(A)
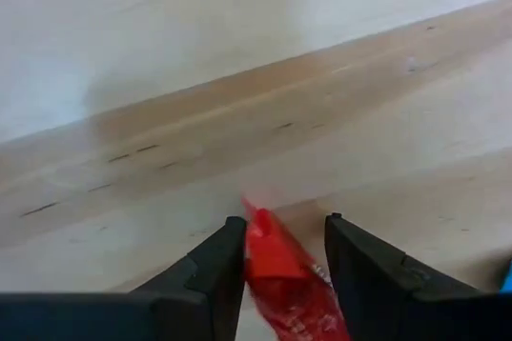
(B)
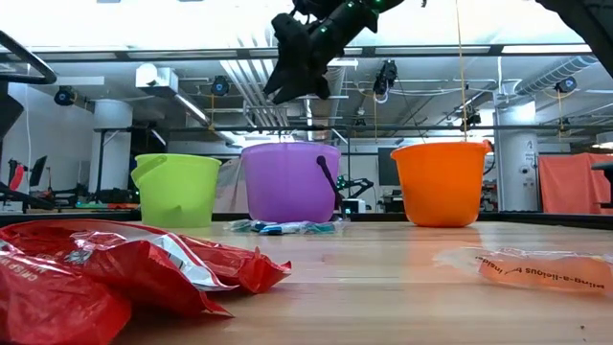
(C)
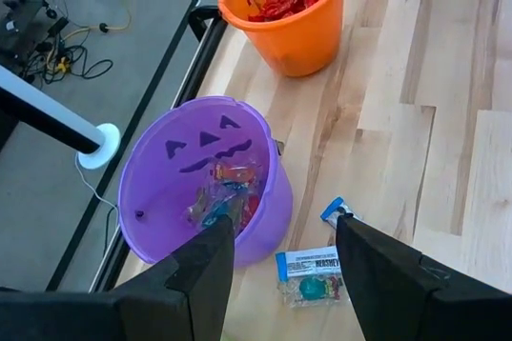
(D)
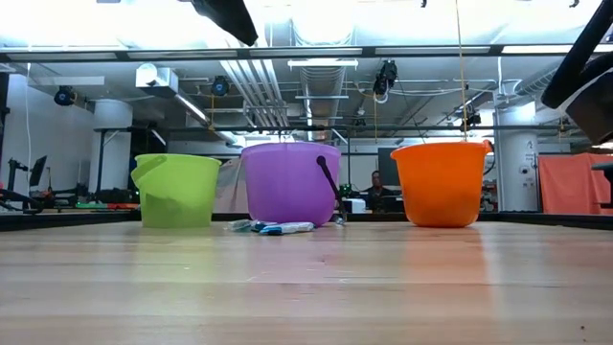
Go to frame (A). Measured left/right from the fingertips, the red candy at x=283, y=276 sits 2 mm to the left.
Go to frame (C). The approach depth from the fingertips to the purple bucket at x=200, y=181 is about 300 mm.
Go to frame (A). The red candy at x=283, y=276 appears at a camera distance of 97 mm.
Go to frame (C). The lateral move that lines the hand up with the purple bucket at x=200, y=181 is 90 mm to the left.
